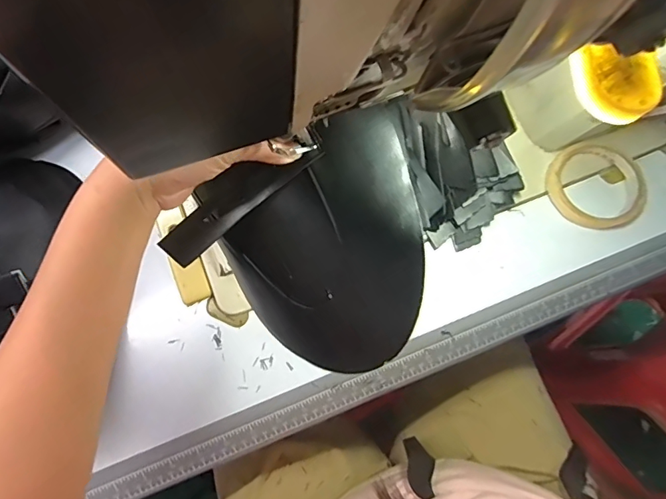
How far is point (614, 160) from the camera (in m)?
0.45
